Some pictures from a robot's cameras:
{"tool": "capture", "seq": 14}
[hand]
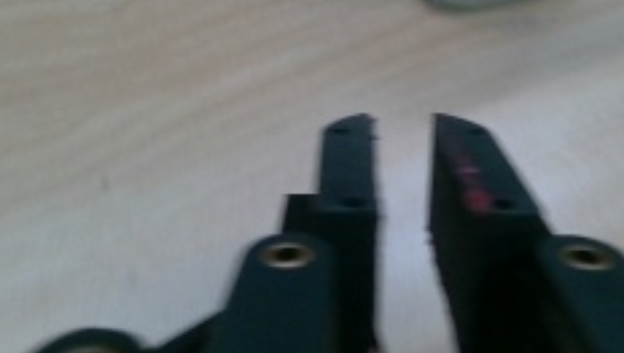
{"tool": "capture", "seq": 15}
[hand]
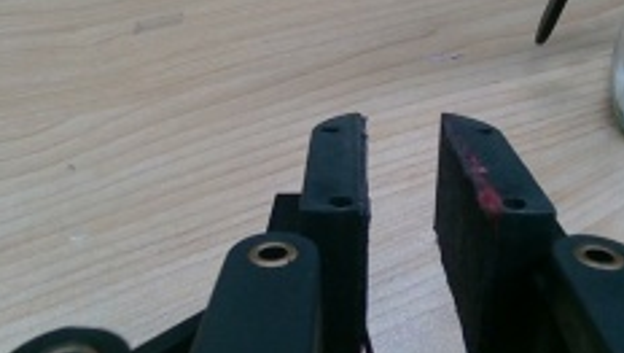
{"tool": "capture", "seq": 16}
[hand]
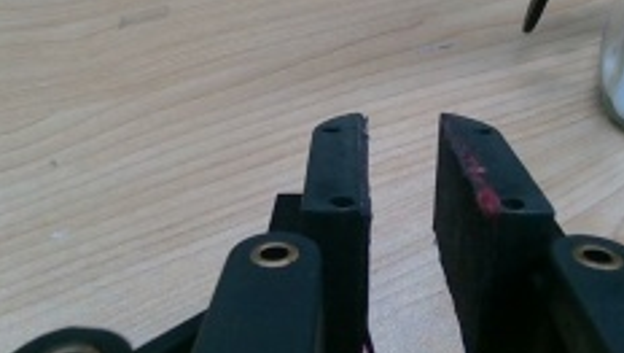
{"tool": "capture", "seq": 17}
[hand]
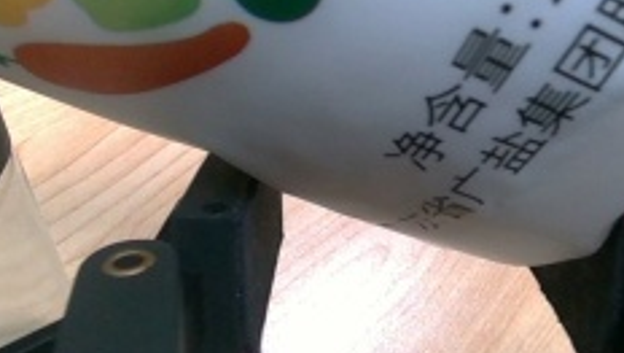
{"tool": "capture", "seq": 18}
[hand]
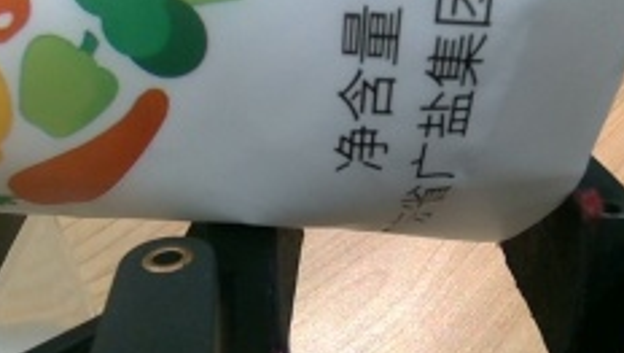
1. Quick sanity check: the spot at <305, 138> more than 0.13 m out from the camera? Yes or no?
no
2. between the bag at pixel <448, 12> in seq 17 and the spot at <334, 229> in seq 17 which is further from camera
Given the bag at pixel <448, 12> in seq 17 and the spot at <334, 229> in seq 17, the farther one from the lens is the spot at <334, 229> in seq 17.
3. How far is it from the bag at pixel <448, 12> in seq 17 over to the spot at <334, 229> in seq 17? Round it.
The distance of the bag at pixel <448, 12> in seq 17 from the spot at <334, 229> in seq 17 is about 0.14 m.
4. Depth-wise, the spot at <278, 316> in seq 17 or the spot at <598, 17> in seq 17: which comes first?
Checking the spot at <278, 316> in seq 17 against the spot at <598, 17> in seq 17, the one with less depth is the spot at <598, 17> in seq 17.
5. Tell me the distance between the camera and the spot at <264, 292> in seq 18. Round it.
Along the camera's viewing axis, the spot at <264, 292> in seq 18 is 0.07 m out.
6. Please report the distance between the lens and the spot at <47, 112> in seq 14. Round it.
The distance between the camera and the spot at <47, 112> in seq 14 comes out to 0.18 m.
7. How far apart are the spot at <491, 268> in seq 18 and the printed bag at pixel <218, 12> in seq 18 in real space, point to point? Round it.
Between the spot at <491, 268> in seq 18 and the printed bag at pixel <218, 12> in seq 18, the distance is 0.16 m.
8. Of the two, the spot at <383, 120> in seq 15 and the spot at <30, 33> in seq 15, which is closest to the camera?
Of the spot at <383, 120> in seq 15 and the spot at <30, 33> in seq 15, the one in front from the camera's view is the spot at <383, 120> in seq 15.
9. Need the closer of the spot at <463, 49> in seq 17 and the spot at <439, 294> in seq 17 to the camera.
Comparing the spot at <463, 49> in seq 17 and the spot at <439, 294> in seq 17, the smaller distance from the camera belongs to the spot at <463, 49> in seq 17.
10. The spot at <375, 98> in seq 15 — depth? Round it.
The photo places the spot at <375, 98> in seq 15 at a depth of 0.22 m.
